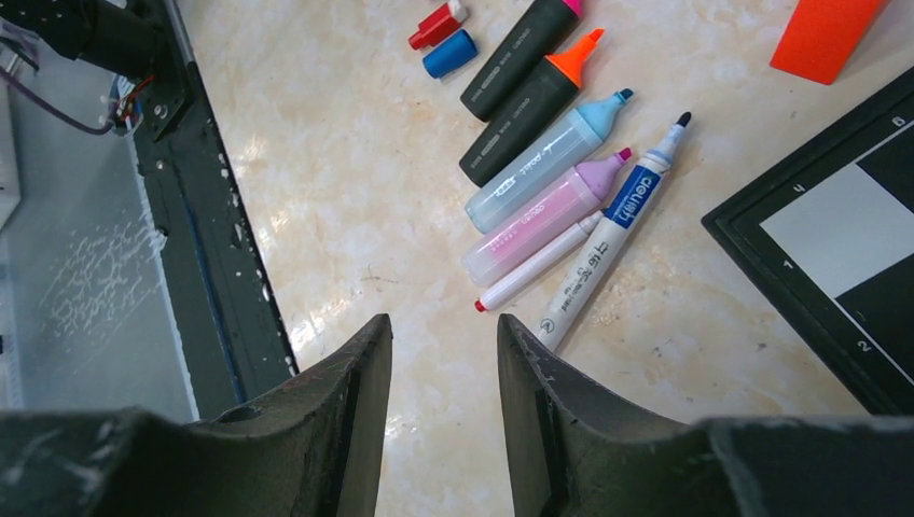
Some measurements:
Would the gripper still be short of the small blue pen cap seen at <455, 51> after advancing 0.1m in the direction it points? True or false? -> True.
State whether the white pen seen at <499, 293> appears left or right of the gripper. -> Right.
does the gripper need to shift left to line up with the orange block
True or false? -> False.
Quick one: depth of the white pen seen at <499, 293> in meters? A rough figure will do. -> ~0.25m.
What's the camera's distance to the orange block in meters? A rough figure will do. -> ~0.18m.
